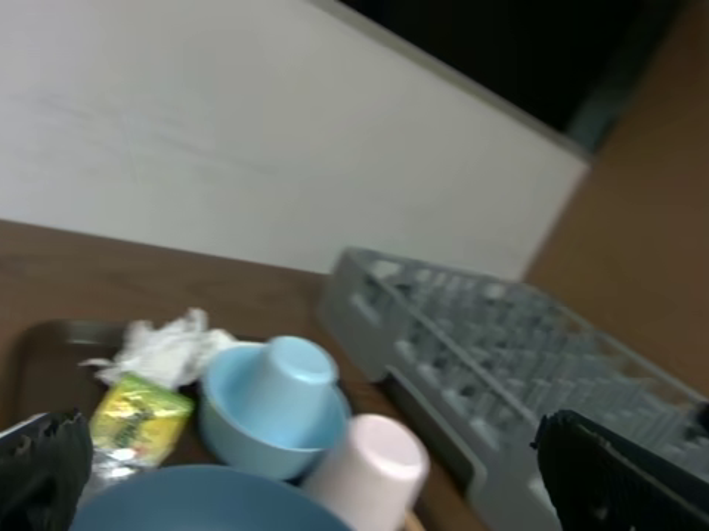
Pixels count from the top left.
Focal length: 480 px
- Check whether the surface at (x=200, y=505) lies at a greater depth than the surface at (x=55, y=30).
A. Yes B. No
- B
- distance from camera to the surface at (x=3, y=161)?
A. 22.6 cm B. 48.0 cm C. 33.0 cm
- B
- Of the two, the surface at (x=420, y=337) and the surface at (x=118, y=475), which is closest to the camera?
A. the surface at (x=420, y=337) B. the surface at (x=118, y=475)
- B
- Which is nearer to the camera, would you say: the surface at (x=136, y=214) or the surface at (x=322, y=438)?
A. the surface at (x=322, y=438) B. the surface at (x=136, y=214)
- A
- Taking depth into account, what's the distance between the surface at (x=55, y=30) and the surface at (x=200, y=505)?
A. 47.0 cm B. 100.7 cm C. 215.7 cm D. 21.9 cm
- A
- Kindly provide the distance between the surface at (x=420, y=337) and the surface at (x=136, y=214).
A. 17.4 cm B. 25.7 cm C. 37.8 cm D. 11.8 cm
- C
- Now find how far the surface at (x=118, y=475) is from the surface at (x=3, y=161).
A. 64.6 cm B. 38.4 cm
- B
